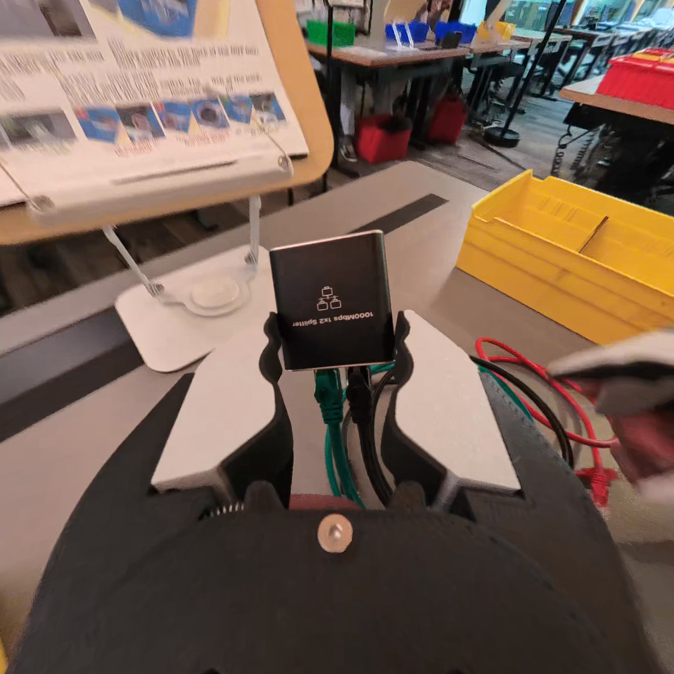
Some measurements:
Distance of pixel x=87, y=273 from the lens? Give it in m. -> approximately 1.444 meters
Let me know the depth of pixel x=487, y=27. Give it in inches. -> approximately 99.4 inches
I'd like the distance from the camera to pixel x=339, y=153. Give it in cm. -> approximately 261.5 centimeters
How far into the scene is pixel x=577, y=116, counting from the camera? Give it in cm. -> approximately 130.8 centimeters
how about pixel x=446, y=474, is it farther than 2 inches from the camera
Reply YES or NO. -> YES
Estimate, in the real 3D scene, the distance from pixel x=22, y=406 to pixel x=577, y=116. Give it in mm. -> approximately 2073 millimeters
